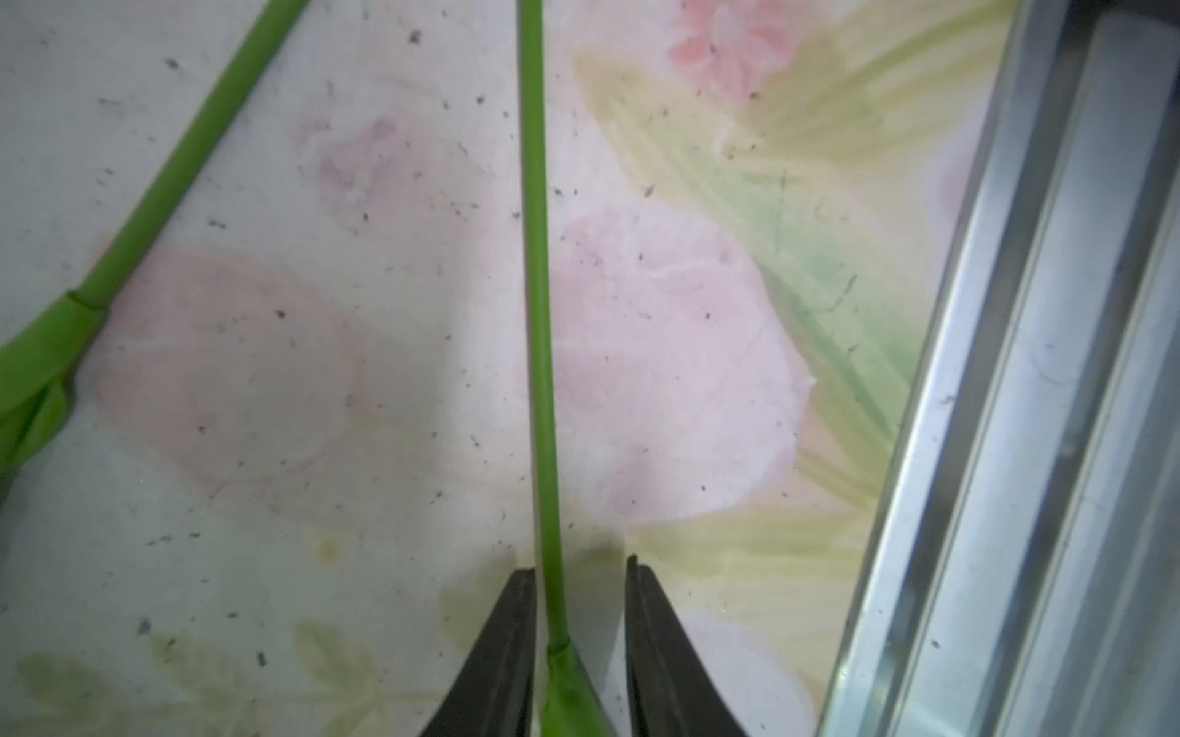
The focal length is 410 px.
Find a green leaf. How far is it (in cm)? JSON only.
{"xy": [338, 661], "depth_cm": 10.5}
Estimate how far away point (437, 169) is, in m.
0.09
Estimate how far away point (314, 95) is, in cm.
9.1
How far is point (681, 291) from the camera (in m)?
0.10
